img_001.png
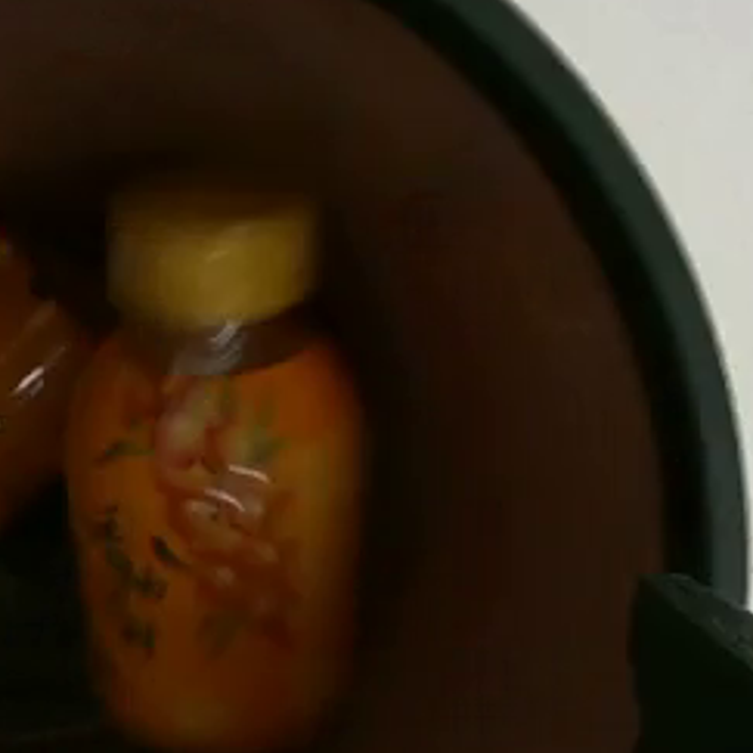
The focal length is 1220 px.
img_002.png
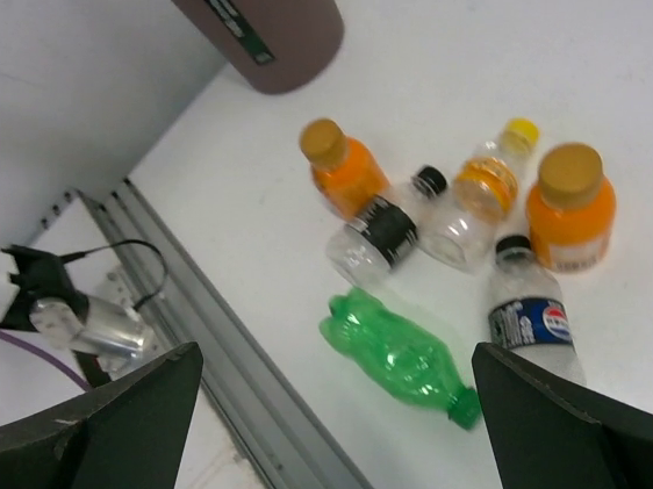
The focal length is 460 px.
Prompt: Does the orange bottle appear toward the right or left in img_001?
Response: left

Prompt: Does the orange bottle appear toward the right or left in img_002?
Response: right

